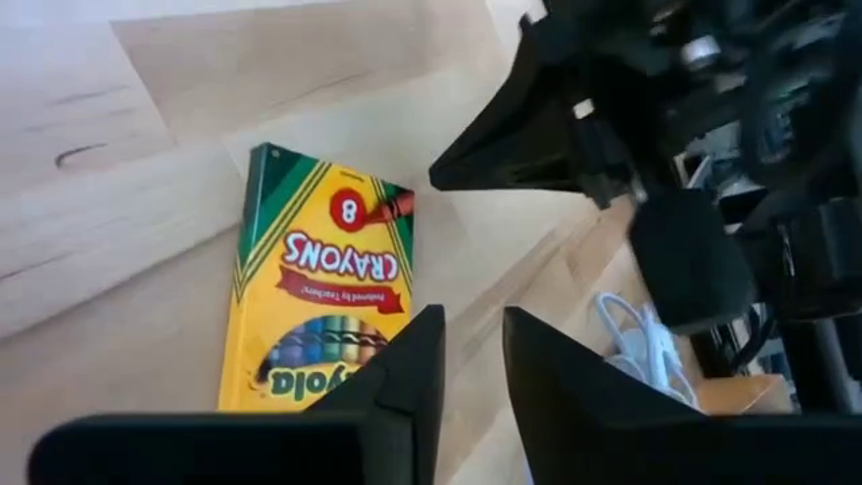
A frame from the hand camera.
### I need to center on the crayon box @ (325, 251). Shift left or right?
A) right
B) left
B

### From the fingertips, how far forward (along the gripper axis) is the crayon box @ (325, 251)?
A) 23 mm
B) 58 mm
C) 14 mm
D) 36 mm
B

